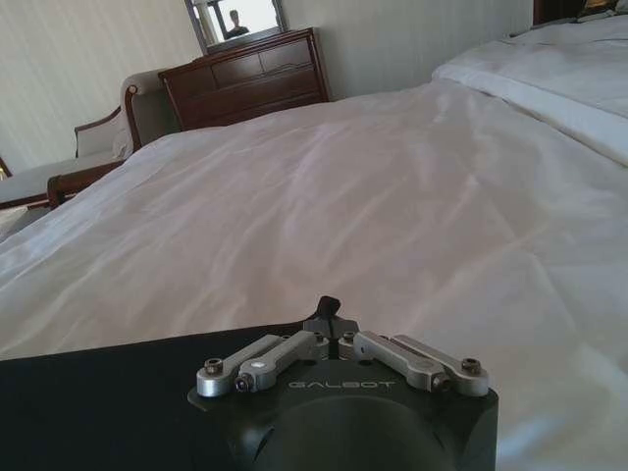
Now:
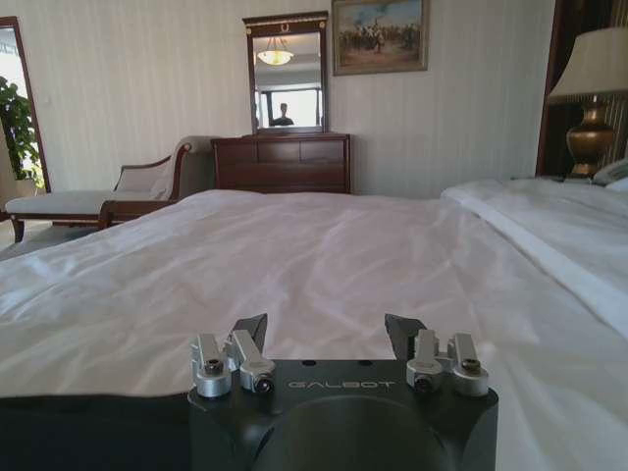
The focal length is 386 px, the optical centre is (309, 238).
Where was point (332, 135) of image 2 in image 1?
[292, 35]
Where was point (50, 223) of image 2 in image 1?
[24, 208]
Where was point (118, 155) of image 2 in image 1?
[66, 118]
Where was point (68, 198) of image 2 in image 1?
[27, 179]
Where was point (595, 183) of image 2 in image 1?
[618, 13]
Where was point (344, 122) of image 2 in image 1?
[303, 14]
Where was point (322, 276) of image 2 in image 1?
[294, 246]
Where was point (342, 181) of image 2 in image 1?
[316, 86]
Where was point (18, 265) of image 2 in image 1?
out of view
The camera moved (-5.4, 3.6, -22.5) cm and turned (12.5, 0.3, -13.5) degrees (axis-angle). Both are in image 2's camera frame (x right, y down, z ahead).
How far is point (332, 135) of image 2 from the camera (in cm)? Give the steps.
Match in image 1: (292, 35)
Lens distortion: small
Without the rotation = (292, 35) rotated by (-12.5, -0.3, 13.5) degrees = (326, 133)
Disparity in x = 326 - 332 = -6 px, too small to triangulate
Depth: about 299.8 cm
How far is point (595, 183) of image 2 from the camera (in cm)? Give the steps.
Match in image 1: (618, 13)
Lens distortion: small
Without the rotation = (618, 13) rotated by (-12.5, -0.3, 13.5) degrees = (623, 183)
Disparity in x = 623 - 595 = 28 px
Pixels from centre = 623 - 309 = 314 px
Depth = (focal length * move right - pixels from centre * move ahead) / disparity = (386 * (-5.4) - 314 * (-22.5)) / 28 = (-2084.4 - (-7065)) / 28 = 4980.6 / 28 = 177.9 cm
